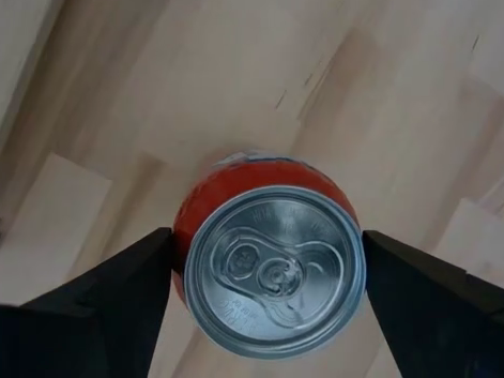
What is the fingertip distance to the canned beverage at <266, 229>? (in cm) approx. 1.5 centimetres
